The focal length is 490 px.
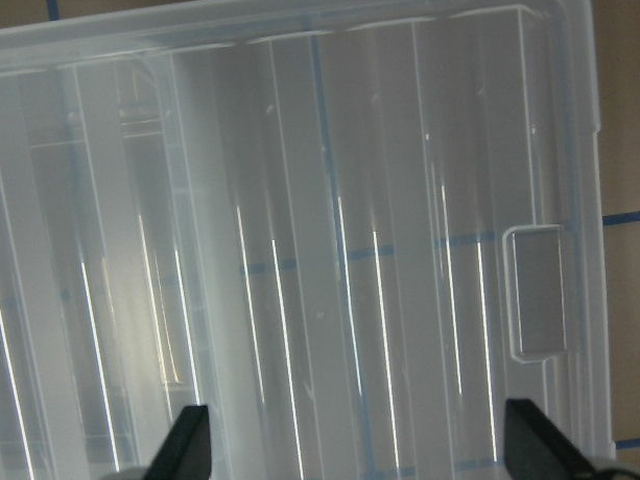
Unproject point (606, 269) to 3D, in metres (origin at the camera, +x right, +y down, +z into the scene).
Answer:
(0.287, 0.030, 0.487)

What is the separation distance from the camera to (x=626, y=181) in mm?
474

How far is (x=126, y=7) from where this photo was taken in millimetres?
461

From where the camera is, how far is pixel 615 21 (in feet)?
1.496

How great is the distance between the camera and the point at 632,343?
1.623 feet

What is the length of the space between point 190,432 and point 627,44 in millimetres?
521

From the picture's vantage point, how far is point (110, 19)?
1.021ft

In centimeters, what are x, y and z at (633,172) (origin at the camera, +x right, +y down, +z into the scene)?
(30.6, -6.6, 47.3)

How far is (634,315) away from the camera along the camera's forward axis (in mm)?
491

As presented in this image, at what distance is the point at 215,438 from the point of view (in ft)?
1.664

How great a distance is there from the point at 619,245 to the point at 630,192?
5.3 cm

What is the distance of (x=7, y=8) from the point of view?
1.514 feet

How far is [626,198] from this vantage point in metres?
0.476

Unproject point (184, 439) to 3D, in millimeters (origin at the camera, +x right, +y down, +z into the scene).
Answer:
(-35, 52, 126)
